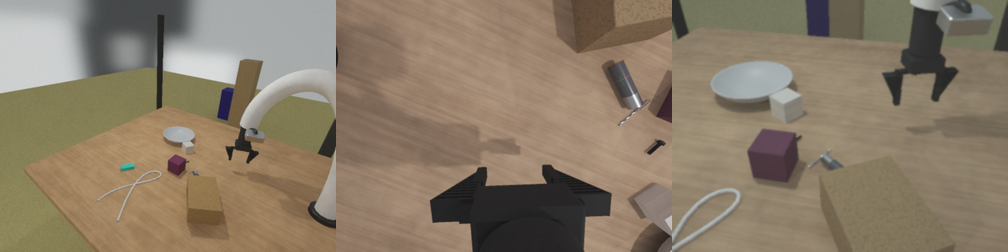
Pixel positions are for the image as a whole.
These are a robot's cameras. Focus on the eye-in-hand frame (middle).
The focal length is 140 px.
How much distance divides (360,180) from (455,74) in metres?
0.213

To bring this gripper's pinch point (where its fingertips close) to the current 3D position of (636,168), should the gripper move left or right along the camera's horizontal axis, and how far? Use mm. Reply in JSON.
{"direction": "right", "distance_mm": 191}

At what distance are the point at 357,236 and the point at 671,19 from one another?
48.7 cm

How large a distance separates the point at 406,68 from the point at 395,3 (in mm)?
79

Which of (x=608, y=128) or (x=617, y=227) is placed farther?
(x=617, y=227)

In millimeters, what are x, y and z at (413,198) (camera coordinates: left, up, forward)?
(138, -110, 217)

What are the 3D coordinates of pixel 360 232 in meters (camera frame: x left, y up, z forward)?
(0.225, -0.167, 0.223)

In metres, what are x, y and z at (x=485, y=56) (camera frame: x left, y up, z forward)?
(0.024, 0.094, 0.192)

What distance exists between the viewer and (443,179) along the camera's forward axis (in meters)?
0.214

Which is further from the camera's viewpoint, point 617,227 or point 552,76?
point 617,227

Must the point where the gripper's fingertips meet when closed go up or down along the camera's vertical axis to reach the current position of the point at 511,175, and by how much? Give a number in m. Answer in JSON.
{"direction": "down", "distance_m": 0.024}

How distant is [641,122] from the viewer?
209 mm

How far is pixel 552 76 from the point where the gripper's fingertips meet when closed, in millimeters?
137

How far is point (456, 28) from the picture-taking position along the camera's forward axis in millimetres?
187

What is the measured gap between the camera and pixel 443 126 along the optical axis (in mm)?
203

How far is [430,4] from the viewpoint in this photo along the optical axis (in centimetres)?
18.2

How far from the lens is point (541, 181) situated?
0.218 meters

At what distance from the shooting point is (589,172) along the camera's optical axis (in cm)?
21.8

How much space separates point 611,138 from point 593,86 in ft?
0.269

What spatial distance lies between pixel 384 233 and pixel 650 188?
0.423m

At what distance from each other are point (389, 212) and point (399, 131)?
0.130 meters

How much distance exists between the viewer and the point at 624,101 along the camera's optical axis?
7.69 inches

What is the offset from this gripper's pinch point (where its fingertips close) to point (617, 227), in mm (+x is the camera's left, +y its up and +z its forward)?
(-173, -115, 72)

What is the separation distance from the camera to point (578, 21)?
17.8 centimetres
